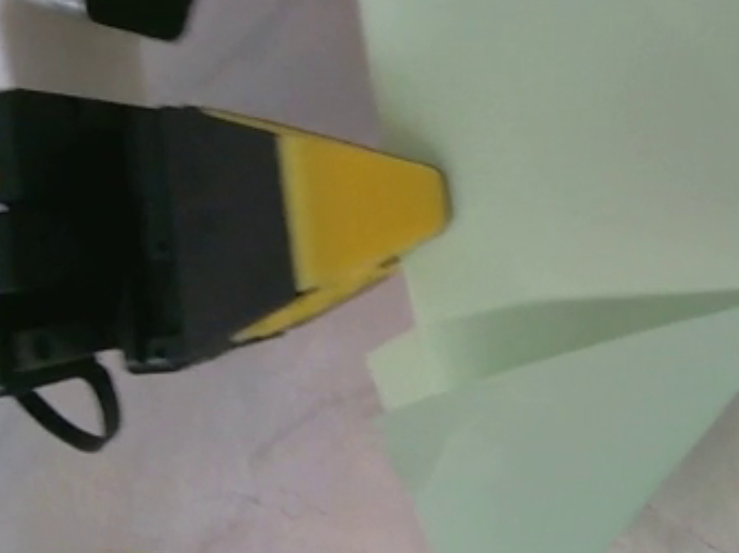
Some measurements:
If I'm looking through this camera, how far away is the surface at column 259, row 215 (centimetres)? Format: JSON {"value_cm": 19.6}
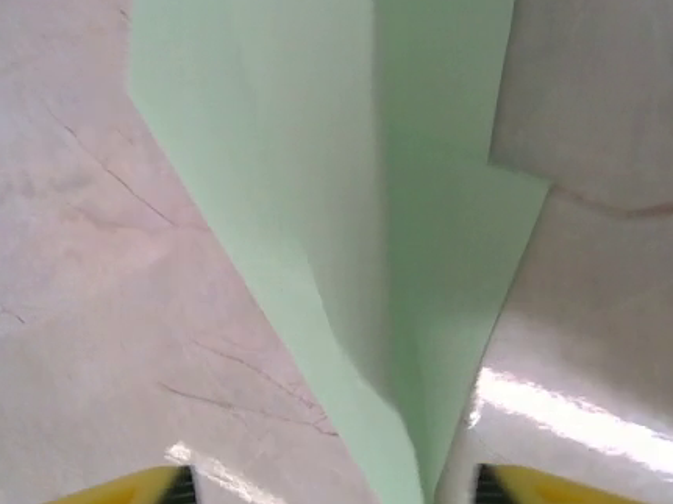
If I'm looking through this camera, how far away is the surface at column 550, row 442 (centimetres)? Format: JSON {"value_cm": 11.8}
